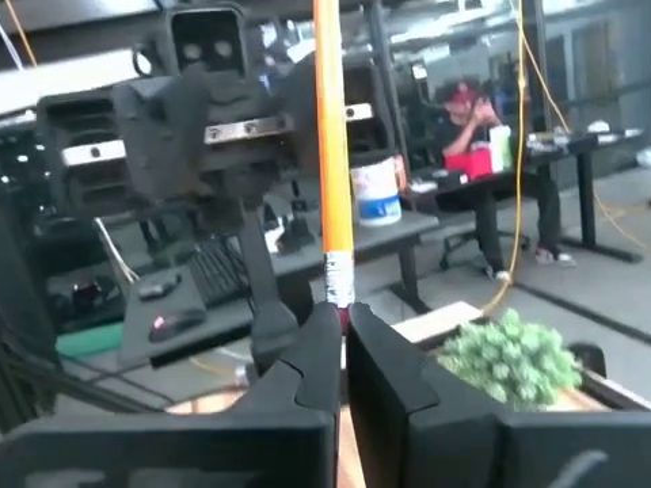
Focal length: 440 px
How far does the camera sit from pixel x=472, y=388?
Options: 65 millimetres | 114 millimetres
65 millimetres

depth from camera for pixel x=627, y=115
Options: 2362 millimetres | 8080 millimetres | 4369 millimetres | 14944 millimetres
4369 millimetres

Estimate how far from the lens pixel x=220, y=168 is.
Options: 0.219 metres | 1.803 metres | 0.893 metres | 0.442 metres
0.219 metres

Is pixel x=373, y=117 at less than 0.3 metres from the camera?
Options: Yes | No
Yes

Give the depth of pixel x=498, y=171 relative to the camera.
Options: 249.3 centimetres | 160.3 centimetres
249.3 centimetres

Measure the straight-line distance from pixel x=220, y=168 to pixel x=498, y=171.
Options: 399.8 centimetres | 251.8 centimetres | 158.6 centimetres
251.8 centimetres

